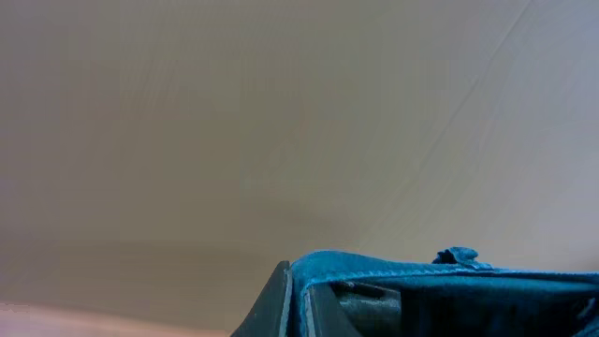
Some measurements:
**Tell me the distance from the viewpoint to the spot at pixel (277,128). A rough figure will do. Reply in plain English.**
That's 16 inches.

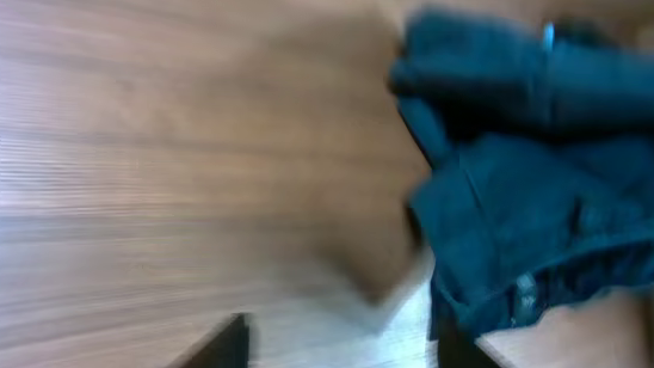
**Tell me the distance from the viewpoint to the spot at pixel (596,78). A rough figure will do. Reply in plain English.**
That's 12 inches.

